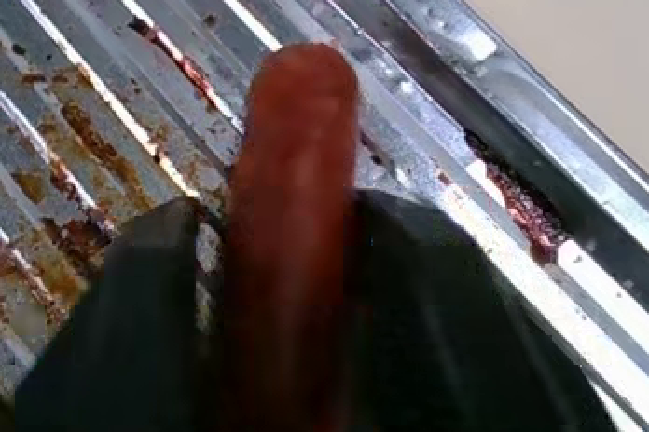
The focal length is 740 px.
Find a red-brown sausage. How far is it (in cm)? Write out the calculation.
Pixel: (291, 110)
Endpoints: (222, 321), (345, 325)
Size in pixels = sqrt((345 - 222)^2 + (325 - 321)^2) = 123 px
True size ≈ 1.5 cm
Depth = focal length * true size / size in pixels = 740 * 1.5 / 123 = 9.0 cm
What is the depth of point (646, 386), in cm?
10.1
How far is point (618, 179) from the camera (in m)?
0.110
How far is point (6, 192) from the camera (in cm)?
11.3
